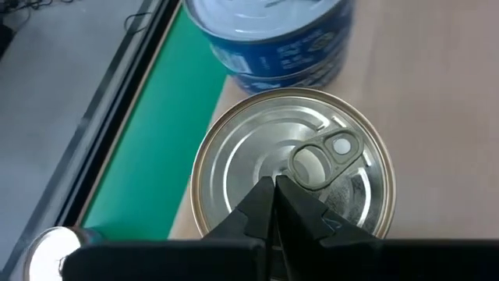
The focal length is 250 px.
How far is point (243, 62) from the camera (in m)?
0.117
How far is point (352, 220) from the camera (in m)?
0.102
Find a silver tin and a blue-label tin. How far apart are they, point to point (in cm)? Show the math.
Silver tin: pixel (291, 133), depth ≈ 11.4 cm
Blue-label tin: pixel (274, 36), depth ≈ 10.0 cm
Difference in the image plane ≈ 3.9 cm
Depth difference = 11.4 − 10.0 = 1.4 cm
Total distance = √(difference in the image plane² + depth difference²) = √(3.9² + 1.4²) = 4.1 cm
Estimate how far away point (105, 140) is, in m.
0.363
